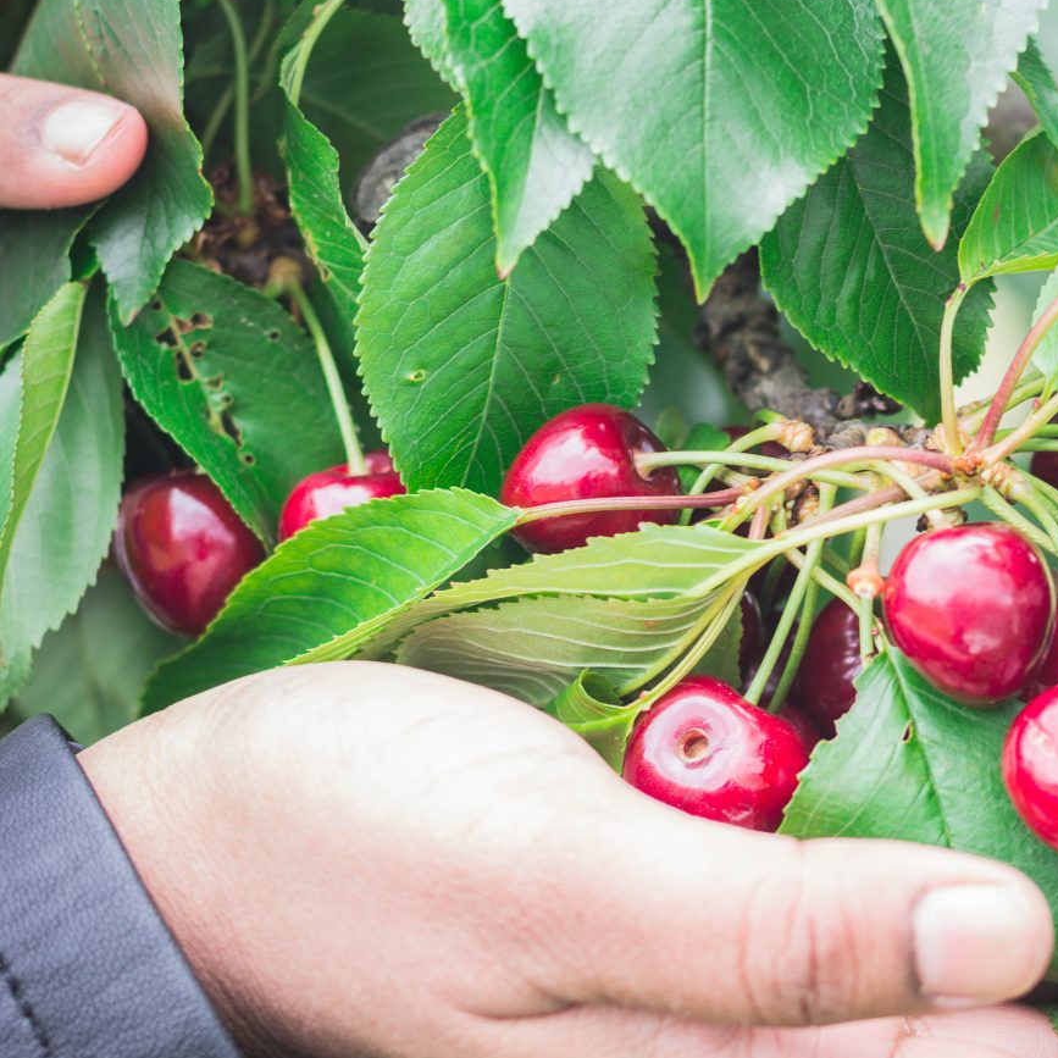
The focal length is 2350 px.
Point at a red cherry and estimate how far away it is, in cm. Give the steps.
Pixel: (971, 610)
Edges: (936, 529), (1008, 692)
Apparent span = √((1008 − 936)² + (692 − 529)²) = 178 px
Physical span ≈ 2.4 cm
Distance = focal length × physical span / apparent span = 2350 × 2.4 / 178 = 31.7 cm
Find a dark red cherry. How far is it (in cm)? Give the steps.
Pixel: (716, 755)
Edges: (633, 731), (797, 780)
Apparent span = √((797 − 633)² + (780 − 731)²) = 171 px
Physical span ≈ 2.4 cm
Distance = focal length × physical span / apparent span = 2350 × 2.4 / 171 = 33.0 cm
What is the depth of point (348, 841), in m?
0.32
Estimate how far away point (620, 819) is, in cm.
30.4
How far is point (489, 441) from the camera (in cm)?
35.0
